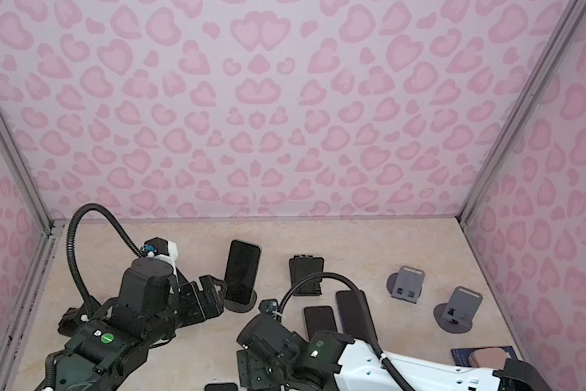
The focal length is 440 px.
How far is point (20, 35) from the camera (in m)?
0.875
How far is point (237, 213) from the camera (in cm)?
125.9
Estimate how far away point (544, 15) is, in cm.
86.1
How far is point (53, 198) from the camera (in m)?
1.198
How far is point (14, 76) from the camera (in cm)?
93.7
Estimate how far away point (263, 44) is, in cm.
91.2
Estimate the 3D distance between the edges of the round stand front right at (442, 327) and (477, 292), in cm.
10.8
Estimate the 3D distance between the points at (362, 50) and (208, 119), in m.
0.364
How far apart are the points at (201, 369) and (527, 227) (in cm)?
83.1
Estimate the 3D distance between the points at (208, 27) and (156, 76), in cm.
15.3
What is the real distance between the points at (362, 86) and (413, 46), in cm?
12.3
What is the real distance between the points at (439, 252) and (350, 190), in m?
0.287
